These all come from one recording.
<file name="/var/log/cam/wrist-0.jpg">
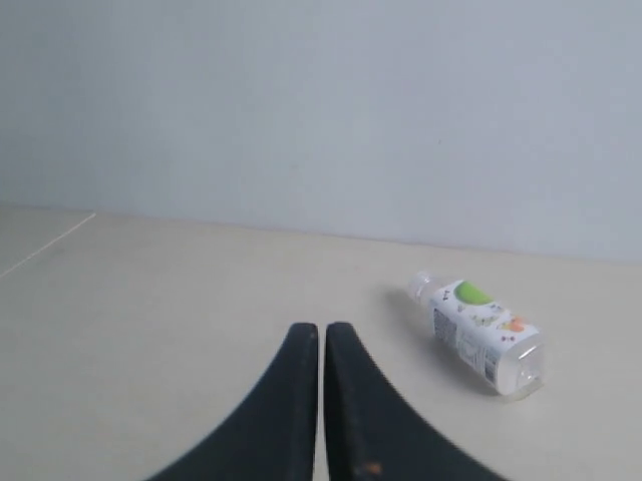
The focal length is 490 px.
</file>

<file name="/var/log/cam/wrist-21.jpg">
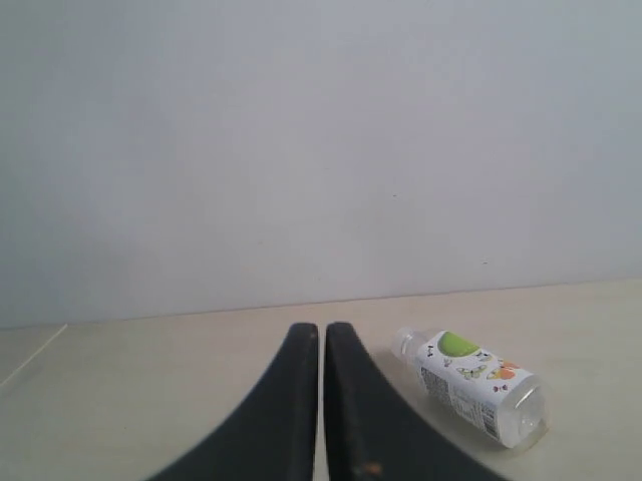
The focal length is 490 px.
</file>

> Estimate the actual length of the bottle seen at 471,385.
17.6 cm
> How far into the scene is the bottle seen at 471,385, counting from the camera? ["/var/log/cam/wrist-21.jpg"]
47.4 cm
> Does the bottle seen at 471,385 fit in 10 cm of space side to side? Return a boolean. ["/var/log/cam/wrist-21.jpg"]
True
